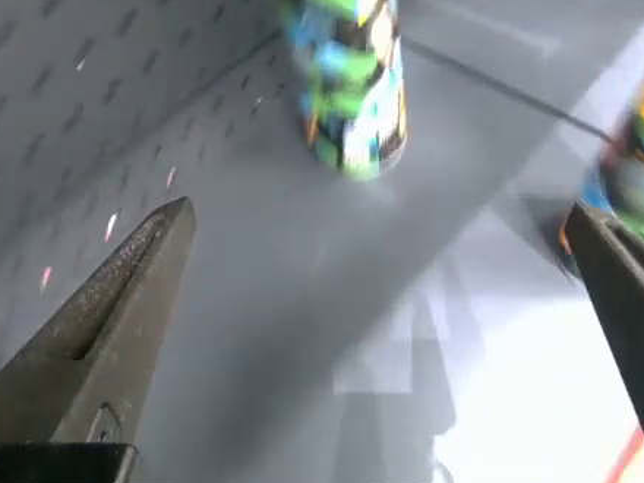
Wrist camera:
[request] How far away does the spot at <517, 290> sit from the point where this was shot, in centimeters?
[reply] 25.6
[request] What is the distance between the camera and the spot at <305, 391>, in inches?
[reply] 9.5
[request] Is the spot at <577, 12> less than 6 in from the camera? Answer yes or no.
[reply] no
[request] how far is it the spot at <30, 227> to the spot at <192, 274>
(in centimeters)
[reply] 8.4
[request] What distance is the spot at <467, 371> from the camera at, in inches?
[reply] 9.3
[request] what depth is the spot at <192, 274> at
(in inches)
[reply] 11.2
